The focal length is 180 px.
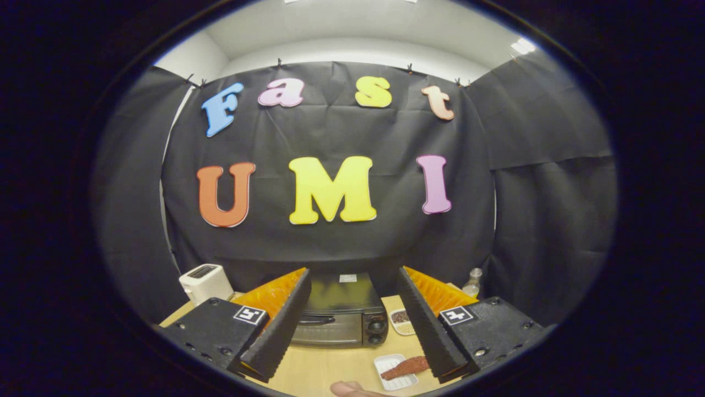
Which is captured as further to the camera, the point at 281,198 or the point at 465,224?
the point at 465,224

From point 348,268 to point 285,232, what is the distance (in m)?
0.299

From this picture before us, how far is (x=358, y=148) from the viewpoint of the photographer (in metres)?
0.736

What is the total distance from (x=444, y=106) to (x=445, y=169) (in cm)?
47.8

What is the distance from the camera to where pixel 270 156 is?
662 millimetres

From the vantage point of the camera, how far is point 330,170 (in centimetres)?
70.9

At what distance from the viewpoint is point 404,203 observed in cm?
73.2

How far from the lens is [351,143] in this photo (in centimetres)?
73.2

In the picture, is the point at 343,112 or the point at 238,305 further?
the point at 343,112

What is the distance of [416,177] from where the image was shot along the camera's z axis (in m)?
0.748

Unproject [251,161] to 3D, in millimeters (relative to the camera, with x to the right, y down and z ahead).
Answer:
(-440, -216, 644)

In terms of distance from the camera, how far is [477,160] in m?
0.805

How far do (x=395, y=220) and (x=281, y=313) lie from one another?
2.220ft

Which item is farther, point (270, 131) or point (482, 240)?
point (482, 240)

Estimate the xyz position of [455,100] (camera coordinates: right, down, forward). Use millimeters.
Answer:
(634, -779, 826)

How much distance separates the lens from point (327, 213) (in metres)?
0.689

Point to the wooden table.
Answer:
(330, 370)

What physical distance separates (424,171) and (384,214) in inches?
11.12

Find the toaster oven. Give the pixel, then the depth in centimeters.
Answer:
(341, 317), 29.0 centimeters
